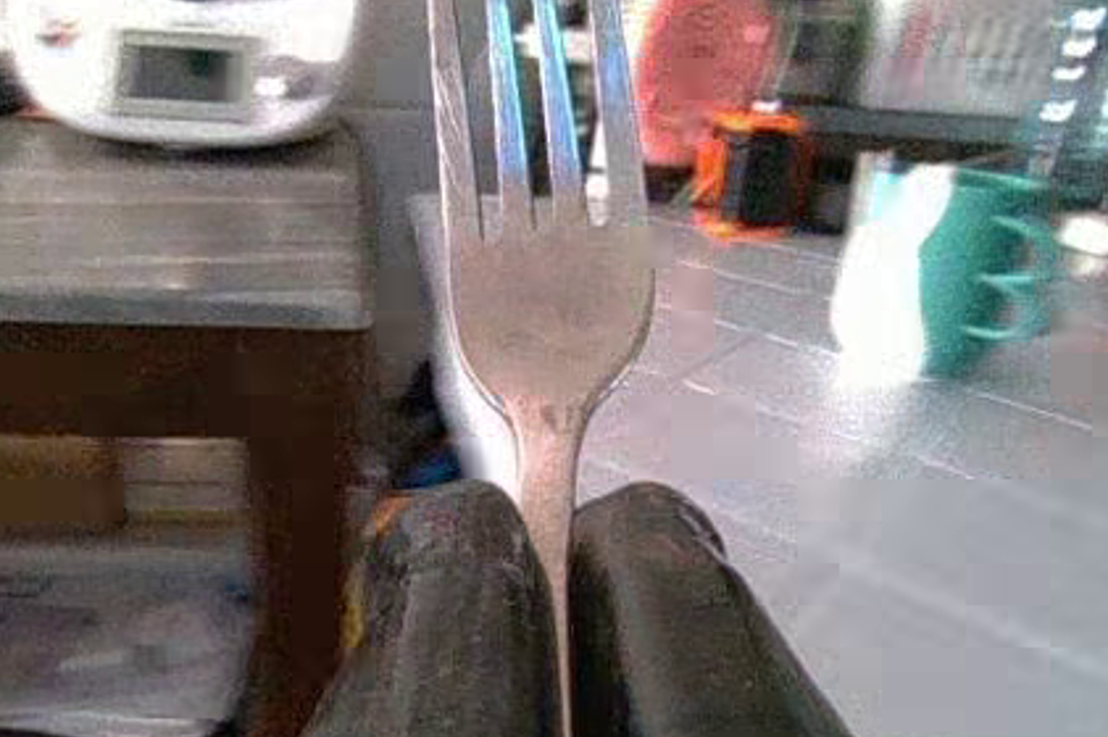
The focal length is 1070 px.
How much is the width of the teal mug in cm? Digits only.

9

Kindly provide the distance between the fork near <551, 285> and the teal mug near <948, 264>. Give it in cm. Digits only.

41

